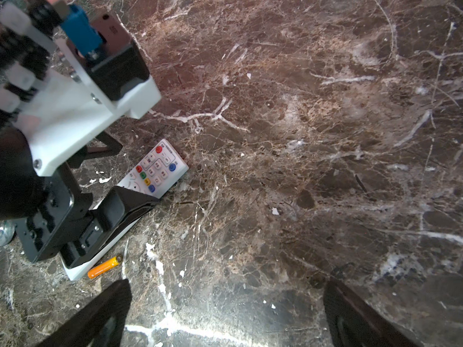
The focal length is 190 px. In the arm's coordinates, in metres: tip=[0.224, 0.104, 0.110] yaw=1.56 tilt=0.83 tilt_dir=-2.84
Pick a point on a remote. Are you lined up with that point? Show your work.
Remote: at (161, 168)
Spot straight below the gripper: (257, 268)
Offset right in the image ≈ -0.102 m
Offset up in the image ≈ 0.102 m
Image right, in the arm's axes = (cos(yaw), sin(yaw)) = (cos(1.56), sin(1.56)) = (0.011, 1.000)
Image up, in the arm's axes = (-sin(yaw), cos(yaw)) = (-1.000, 0.011)
Move = offset right × image right + offset up × image up = -0.102 × (0.011, 1.000) + 0.102 × (-1.000, 0.011) = (-0.103, -0.101) m
Target = tip + move = (0.224, 0.104) + (-0.103, -0.101) = (0.121, 0.003) m
Length of the move = √((-0.103)² + (-0.101)²) = 0.144 m
Lined up (within 0.02 m)? 0.144 ≥ 0.02, so no
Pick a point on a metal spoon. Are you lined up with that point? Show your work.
Metal spoon: at (5, 235)
Spot straight below the gripper: (257, 268)
Offset right in the image ≈ -0.375 m
Offset up in the image ≈ 0.038 m
Image right, in the arm's axes = (cos(yaw), sin(yaw)) = (cos(1.56), sin(1.56)) = (0.011, 1.000)
Image up, in the arm's axes = (-sin(yaw), cos(yaw)) = (-1.000, 0.011)
Move = offset right × image right + offset up × image up = -0.375 × (0.011, 1.000) + 0.038 × (-1.000, 0.011) = (-0.042, -0.375) m
Target = tip + move = (0.224, 0.104) + (-0.042, -0.375) = (0.182, -0.271) m
Length of the move = √((-0.042)² + (-0.375)²) = 0.377 m
Lined up (within 0.02 m)? 0.377 ≥ 0.02, so no
